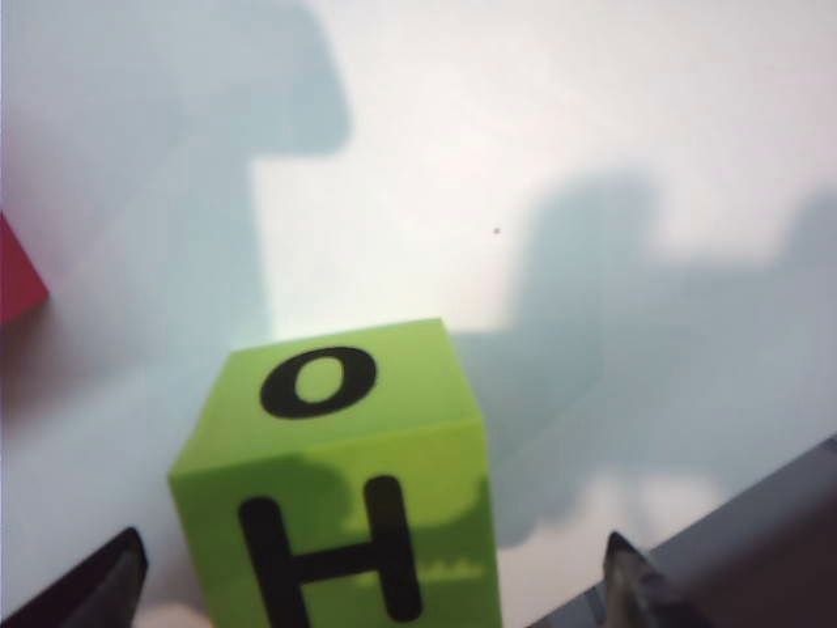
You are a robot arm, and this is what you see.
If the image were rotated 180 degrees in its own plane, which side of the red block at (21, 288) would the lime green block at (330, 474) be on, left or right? left
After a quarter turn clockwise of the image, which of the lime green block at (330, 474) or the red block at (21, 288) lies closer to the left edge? the lime green block
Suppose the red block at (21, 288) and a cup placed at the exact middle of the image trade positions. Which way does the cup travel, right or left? left
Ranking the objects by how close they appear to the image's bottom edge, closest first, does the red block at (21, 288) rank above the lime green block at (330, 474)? no
